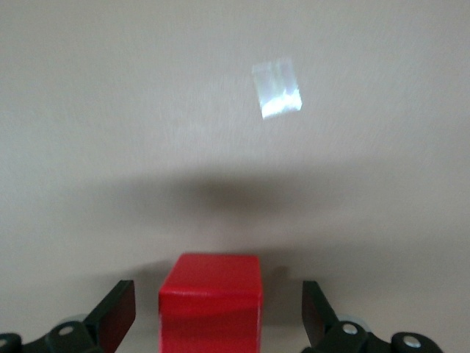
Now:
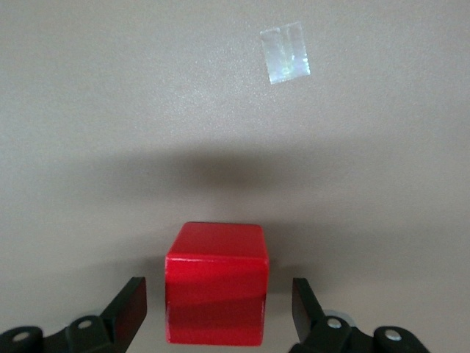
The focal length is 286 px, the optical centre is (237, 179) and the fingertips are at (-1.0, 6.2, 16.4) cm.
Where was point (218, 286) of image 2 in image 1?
[213, 319]
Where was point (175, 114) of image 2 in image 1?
[171, 146]
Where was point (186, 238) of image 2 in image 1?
[182, 269]
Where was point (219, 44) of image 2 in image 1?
[213, 81]
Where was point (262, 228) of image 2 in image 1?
[259, 256]
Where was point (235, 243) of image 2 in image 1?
[231, 274]
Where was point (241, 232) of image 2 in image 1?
[239, 261]
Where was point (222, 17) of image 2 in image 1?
[215, 56]
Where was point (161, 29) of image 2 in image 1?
[158, 70]
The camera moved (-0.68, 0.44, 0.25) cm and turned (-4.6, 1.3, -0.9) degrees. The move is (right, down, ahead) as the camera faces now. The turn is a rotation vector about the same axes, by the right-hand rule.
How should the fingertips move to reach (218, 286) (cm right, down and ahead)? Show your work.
Match in image 1: (213, 319)
Lens distortion: small
Without the rotation = (213, 319) rotated by (4.6, -1.3, 0.9) degrees = (205, 291)
Shift in x = 205 - 218 = -13 px
Pixels from centre = 205 - 237 = -32 px
Depth = (focal length · move right - pixels from centre · move ahead) / shift = (286 · (-0.68) - (-32) · 0.25) / (-13) = (-194.48 - (-8)) / (-13) = -186.48 / (-13) = 14.3 cm
Right of the camera = (x - centre x) · depth / focal length = (218 - 237) · 14.3 / 286 = -0.9 cm
Down from the camera = (y - centre y) · depth / focal length = (286 - 179) · 14.3 / 286 = 5.4 cm
From the fingertips = (right, down, depth) - fingertips = (-0.9, 5.4, 14.3) - (-1.0, 6.2, 16.4) = (0.1, -0.8, -2.1) cm
Between the fingers? maybe
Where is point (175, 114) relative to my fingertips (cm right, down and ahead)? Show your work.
Match in image 1: (171, 146)
Lens distortion: small
Without the rotation = (171, 146) rotated by (4.6, -1.3, 0.9) degrees = (164, 121)
Shift in x = 164 - 175 = -11 px
Pixels from centre = 164 - 237 = -73 px
Depth = (focal length · move right - pixels from centre · move ahead) / shift = (286 · (-0.68) - (-73) · 0.25) / (-11) = (-194.48 - (-18.25)) / (-11) = -176.23 / (-11) = 16.0 cm
Right of the camera = (x - centre x) · depth / focal length = (175 - 237) · 16.0 / 286 = -3.5 cm
Down from the camera = (y - centre y) · depth / focal length = (114 - 179) · 16.0 / 286 = -3.6 cm
From the fingertips = (right, down, depth) - fingertips = (-3.5, -3.6, 16.0) - (-1.0, 6.2, 16.4) = (-2.5, -9.8, -0.4) cm
Between the fingers? no
